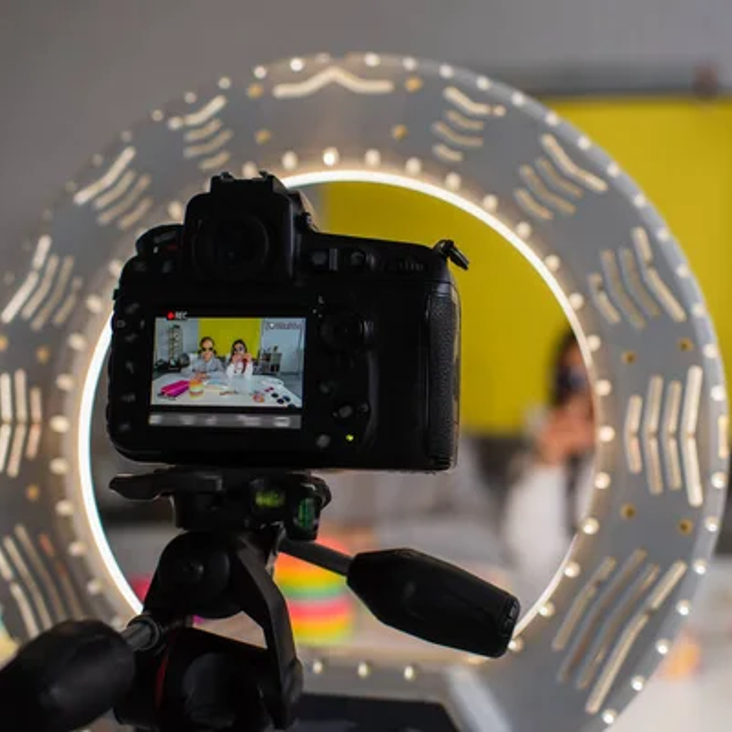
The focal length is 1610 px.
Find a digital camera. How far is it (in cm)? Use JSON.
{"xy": [282, 343], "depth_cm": 72.1}
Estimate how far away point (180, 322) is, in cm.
72.6
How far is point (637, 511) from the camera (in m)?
0.798
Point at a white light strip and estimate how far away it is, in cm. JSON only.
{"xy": [288, 180], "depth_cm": 83.8}
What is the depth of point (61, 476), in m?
0.843
